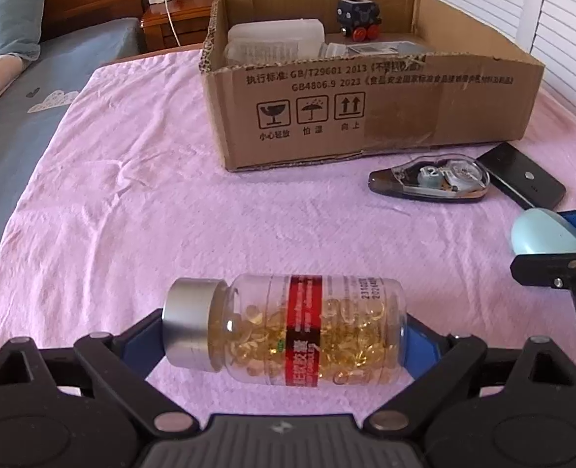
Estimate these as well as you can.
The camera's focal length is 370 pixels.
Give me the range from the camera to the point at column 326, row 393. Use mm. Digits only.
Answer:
148
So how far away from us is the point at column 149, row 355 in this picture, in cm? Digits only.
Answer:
11.3
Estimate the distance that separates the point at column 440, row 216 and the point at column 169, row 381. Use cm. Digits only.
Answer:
17.8
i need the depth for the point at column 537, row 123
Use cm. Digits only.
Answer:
28.7
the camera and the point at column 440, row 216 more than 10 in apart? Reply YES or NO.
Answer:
NO.
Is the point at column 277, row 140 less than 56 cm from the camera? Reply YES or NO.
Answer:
YES.
